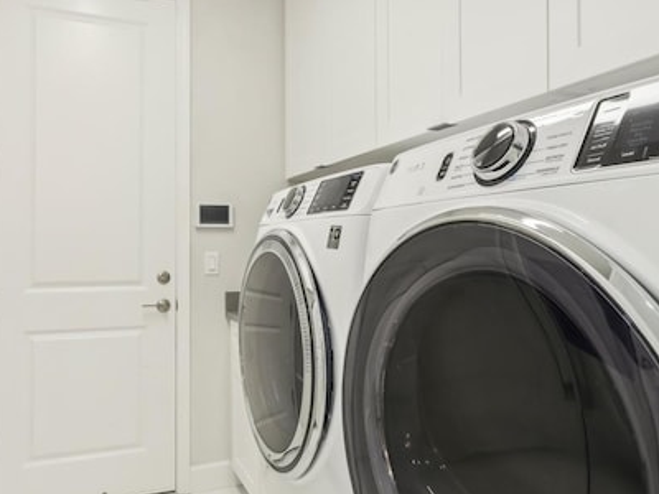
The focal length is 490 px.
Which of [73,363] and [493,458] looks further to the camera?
[73,363]

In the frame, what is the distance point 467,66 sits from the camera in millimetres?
1350

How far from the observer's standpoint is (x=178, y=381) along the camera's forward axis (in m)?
2.24

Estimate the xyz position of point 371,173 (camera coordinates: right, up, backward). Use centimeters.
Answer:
(9, 16, -107)

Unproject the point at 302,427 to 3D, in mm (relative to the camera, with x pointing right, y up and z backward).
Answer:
(-63, -395, -1059)

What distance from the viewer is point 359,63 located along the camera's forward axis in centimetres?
181

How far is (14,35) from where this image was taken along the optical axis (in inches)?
77.6

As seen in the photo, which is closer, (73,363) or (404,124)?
(404,124)

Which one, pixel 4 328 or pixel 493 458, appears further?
pixel 4 328

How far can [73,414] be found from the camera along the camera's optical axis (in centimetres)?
204

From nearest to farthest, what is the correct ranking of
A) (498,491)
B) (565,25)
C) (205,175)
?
(498,491)
(565,25)
(205,175)

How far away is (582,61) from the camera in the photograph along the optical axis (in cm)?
108

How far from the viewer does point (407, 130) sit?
5.16 ft

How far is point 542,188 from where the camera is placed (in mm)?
604

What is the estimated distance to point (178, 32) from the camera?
229 cm

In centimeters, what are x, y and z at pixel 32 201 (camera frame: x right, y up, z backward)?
(-129, 20, -200)

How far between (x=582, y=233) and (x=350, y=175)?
651 millimetres

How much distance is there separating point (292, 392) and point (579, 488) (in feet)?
2.21

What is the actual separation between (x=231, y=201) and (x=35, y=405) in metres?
1.27

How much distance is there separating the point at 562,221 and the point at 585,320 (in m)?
0.11

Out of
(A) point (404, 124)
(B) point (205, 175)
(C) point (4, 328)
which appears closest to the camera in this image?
(A) point (404, 124)

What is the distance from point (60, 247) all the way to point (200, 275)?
0.63 metres

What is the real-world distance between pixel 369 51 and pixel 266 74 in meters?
0.89
